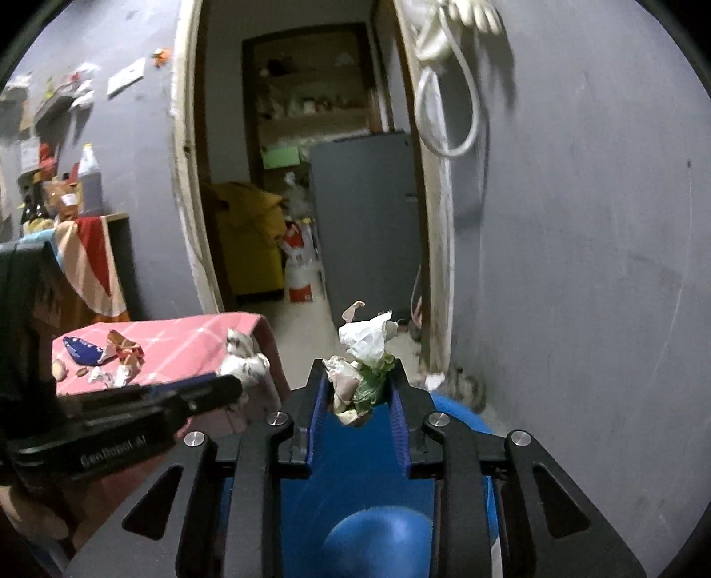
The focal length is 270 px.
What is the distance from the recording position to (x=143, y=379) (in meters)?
0.211

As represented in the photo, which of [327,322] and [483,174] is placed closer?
[483,174]

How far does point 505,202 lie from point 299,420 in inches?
26.53

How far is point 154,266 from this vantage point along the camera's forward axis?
0.689 meters

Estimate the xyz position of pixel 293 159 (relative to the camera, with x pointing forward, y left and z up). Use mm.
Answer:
(1619, 392, 909)

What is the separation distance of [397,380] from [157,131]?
90.8 centimetres

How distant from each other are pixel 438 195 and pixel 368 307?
624 mm

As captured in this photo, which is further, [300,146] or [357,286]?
[300,146]

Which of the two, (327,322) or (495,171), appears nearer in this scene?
(495,171)

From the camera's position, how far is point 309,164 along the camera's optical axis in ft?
3.120

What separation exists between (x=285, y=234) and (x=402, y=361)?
105.6cm

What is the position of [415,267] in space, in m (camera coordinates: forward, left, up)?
(1.153, -0.271, 0.127)

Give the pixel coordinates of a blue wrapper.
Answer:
(82,348)

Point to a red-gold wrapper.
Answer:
(127,348)

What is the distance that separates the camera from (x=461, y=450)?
6.1 centimetres

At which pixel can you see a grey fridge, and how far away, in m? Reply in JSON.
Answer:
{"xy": [368, 222], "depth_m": 1.063}

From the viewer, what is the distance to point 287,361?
1.140m

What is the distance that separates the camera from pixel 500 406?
68.2 centimetres

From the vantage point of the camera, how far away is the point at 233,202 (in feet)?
4.916

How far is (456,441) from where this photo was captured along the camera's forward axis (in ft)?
0.215
